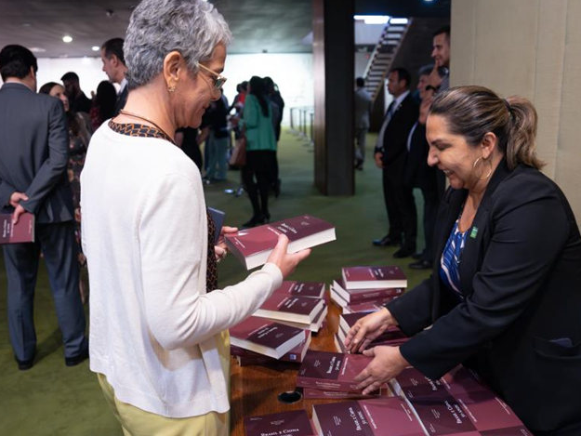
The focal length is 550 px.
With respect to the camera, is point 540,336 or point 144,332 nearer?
point 144,332

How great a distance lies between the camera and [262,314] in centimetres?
177

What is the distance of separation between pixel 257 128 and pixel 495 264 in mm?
5052

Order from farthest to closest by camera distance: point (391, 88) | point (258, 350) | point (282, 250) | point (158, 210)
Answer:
point (391, 88), point (258, 350), point (282, 250), point (158, 210)

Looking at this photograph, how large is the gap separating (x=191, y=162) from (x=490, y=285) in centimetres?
74

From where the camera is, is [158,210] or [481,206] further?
[481,206]

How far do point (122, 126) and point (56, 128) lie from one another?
2181 millimetres

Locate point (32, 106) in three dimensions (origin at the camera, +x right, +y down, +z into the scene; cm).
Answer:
(-138, -60, 294)

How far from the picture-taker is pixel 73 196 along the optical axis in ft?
10.9

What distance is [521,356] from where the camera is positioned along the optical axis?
1330 millimetres

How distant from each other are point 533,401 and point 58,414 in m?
2.36

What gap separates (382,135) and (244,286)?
4.22 m

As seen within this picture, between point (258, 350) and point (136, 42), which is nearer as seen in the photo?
point (136, 42)

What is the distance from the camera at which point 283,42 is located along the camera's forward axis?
19577 millimetres

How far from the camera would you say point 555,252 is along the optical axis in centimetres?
125

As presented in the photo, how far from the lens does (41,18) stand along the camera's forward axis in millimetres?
13063

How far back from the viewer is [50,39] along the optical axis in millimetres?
17383

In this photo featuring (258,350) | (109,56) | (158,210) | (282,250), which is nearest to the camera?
(158,210)

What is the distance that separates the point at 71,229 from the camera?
325cm

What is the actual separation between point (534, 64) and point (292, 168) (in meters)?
8.92

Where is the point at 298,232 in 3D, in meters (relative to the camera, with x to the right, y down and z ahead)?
(0.02, 0.04, 1.44)

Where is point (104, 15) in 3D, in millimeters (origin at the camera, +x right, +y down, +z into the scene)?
(-4346, -4736, 12861)

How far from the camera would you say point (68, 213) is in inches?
124
